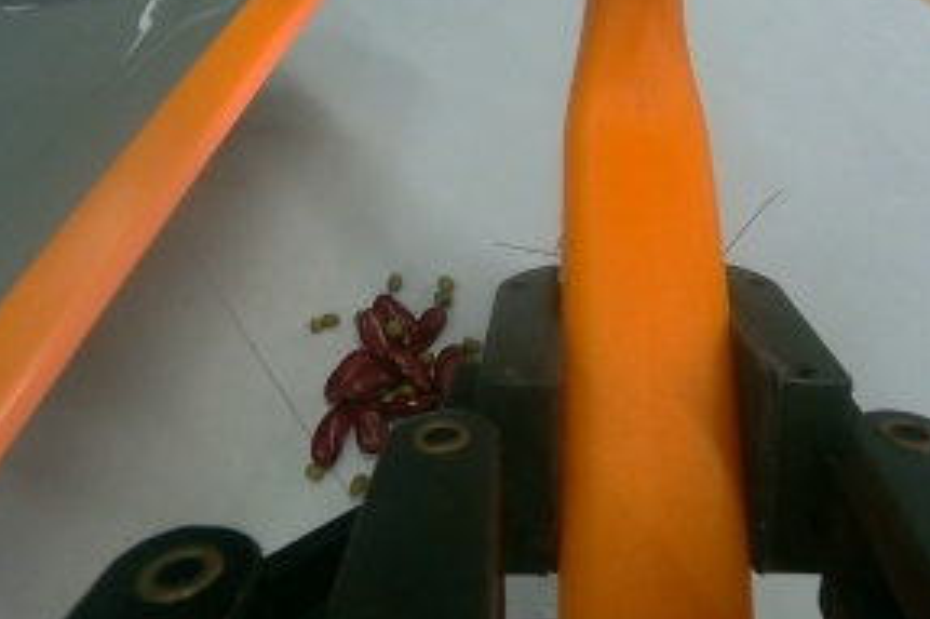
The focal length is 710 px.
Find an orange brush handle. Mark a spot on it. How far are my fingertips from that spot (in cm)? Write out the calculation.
Where the fingertips would meet: at (624, 325), depth ≈ 11.2 cm
Orange brush handle: at (652, 520), depth ≈ 7.8 cm
Ahead = object depth - fingertip depth = 7.8 - 11.2 = -3.4 cm
Right of the fingertips ≈ 0.0 cm
Down from the fingertips ≈ 2.0 cm
Distance = √(ahead² + right² + down²) = √((-3.4)² + 0.0² + 2.0²) = 3.9 cm
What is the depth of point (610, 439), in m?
0.083
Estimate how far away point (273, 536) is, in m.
0.171
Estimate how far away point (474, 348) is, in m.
0.198
